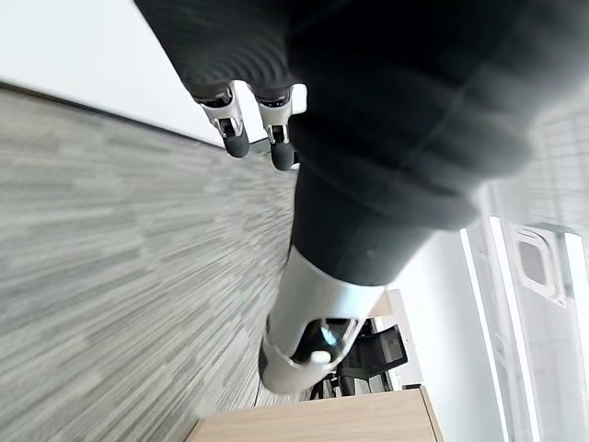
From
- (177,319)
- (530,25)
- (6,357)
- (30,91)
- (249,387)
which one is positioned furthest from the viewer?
(249,387)

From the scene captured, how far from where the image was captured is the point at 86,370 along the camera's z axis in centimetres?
72.5

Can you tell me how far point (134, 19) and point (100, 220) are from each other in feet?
1.793

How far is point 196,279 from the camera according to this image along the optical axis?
123.5 centimetres

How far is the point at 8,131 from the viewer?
70.1 centimetres

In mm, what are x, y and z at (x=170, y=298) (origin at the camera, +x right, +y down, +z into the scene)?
(-480, 226, 1062)

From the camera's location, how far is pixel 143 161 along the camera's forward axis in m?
1.120

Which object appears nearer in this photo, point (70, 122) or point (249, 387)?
point (70, 122)

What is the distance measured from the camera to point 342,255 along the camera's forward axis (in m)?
0.068

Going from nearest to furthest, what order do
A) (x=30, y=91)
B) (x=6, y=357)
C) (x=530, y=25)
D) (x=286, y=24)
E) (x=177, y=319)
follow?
(x=530, y=25), (x=286, y=24), (x=6, y=357), (x=30, y=91), (x=177, y=319)

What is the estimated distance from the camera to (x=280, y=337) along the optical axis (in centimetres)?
8.6

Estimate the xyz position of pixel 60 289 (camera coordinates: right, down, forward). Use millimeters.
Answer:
(-601, 131, 722)

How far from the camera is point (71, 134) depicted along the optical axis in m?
0.864

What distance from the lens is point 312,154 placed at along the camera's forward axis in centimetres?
6.4

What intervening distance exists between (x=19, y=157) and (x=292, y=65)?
0.966 metres

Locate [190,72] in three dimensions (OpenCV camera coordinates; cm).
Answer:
(-4.0, -5.9, 10.4)

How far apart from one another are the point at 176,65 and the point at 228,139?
8.7 centimetres

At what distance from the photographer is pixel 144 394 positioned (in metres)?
0.863

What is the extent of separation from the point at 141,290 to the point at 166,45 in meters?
1.011

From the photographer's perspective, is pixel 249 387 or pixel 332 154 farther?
pixel 249 387

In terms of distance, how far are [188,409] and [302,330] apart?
1.152 meters

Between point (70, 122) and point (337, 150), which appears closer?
point (337, 150)
